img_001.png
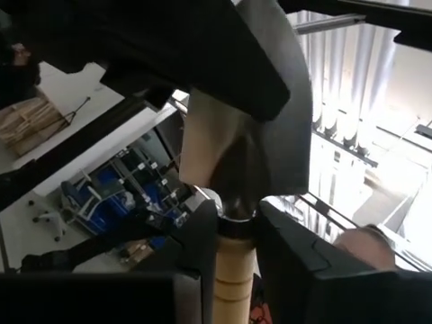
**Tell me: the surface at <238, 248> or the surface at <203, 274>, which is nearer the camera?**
surface at <203, 274>

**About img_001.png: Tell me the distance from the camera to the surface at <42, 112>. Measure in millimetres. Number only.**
3623

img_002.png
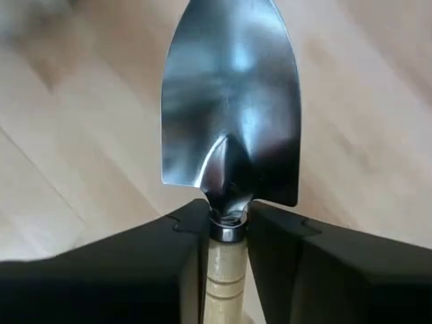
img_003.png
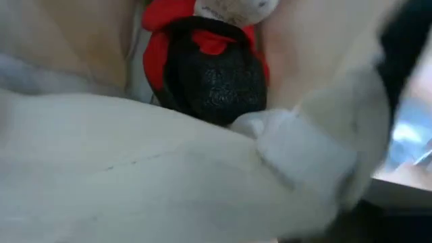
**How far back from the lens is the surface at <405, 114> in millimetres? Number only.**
159

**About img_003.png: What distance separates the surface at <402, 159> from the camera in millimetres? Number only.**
160

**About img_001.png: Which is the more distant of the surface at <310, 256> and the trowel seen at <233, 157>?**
trowel seen at <233, 157>

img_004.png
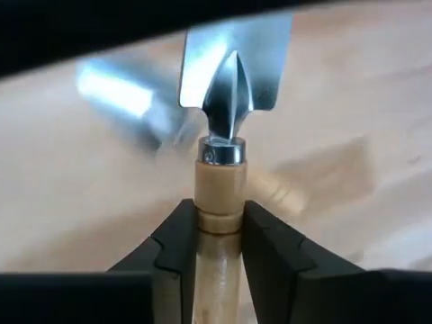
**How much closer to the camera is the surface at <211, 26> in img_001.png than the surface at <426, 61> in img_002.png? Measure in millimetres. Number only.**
69

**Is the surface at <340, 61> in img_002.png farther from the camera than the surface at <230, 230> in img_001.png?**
yep

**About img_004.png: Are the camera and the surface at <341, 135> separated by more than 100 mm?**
yep

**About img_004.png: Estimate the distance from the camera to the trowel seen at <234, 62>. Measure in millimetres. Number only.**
86

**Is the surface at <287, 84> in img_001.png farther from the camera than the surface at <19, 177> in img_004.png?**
nope

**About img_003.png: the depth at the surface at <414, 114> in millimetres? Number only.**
159

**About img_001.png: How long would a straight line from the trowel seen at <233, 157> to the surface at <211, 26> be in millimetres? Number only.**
41

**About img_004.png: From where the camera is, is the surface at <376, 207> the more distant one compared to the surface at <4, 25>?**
yep

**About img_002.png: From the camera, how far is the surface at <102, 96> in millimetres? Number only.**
169

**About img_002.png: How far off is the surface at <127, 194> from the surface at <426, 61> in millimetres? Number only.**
177

